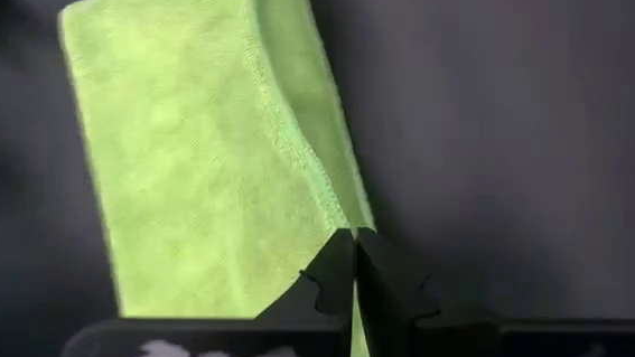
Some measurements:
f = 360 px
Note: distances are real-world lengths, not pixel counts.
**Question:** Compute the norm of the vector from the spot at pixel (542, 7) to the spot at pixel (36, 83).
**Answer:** 39 centimetres

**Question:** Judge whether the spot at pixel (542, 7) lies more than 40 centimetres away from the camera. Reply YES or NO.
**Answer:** NO

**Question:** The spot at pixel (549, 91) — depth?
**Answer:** 18 centimetres

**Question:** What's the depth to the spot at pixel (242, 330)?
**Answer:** 3 centimetres

